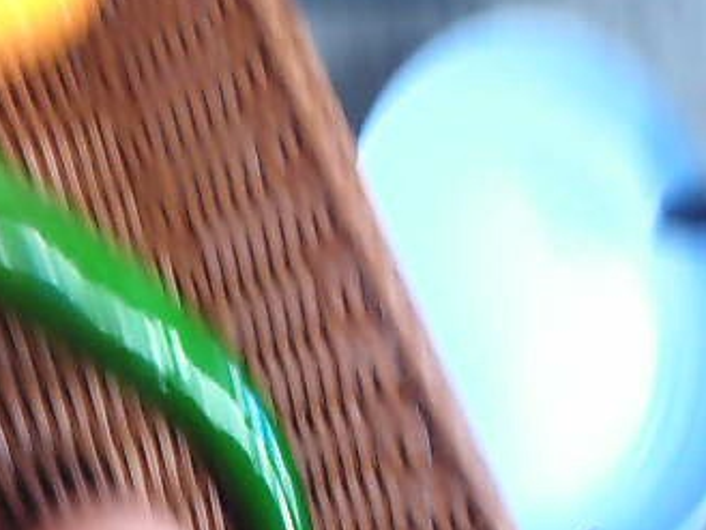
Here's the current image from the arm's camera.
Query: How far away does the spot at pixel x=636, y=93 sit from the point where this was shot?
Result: Roughly 46.8 cm.
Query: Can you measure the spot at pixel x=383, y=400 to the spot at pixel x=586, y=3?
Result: Roughly 27.9 cm.
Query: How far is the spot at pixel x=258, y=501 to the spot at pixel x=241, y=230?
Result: Roughly 7.2 cm.
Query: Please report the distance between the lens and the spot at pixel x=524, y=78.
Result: Roughly 41.6 cm.
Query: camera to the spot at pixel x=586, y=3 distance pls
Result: Roughly 46.3 cm.
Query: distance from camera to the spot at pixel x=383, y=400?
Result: Roughly 25.6 cm.
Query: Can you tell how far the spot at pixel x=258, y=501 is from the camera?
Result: Roughly 24.8 cm.
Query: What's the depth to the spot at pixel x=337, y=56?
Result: Roughly 35.2 cm.
